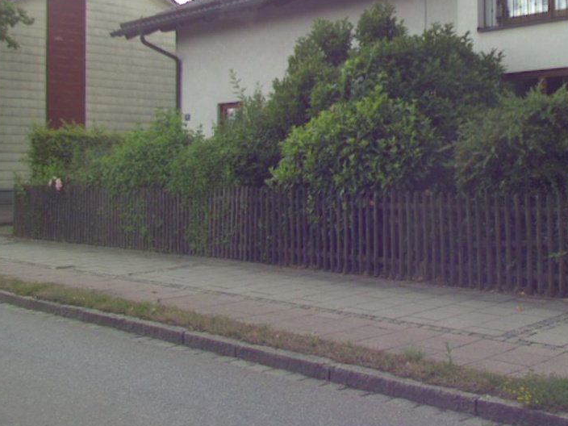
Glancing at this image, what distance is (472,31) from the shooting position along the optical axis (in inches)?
513

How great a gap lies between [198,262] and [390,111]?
3650 mm

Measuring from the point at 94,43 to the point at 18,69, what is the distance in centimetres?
309

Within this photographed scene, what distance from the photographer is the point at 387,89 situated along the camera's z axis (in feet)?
35.0

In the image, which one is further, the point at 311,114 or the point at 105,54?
the point at 105,54

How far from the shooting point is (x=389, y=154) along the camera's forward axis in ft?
31.1

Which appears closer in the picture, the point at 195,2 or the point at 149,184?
the point at 149,184

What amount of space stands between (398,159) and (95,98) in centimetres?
2231

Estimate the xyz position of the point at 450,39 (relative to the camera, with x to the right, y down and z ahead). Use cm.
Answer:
(246, -246, 1153)

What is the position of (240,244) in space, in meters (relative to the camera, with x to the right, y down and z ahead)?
(-0.58, 0.41, 11.27)

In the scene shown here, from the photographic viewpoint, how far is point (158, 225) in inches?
500

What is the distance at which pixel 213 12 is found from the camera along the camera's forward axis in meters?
17.0

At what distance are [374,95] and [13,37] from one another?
20829 mm

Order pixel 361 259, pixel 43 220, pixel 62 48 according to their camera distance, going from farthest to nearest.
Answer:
pixel 62 48 → pixel 43 220 → pixel 361 259

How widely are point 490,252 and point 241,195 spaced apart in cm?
416

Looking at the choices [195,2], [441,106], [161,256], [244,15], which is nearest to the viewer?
[441,106]

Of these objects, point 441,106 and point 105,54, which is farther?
point 105,54

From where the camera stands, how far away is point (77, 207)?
566 inches

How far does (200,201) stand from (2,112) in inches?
711

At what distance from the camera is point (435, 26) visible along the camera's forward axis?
38.0ft

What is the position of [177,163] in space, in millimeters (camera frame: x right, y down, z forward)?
(-1596, -738, 12338)

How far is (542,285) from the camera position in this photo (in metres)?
8.43

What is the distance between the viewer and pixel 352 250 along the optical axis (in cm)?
993
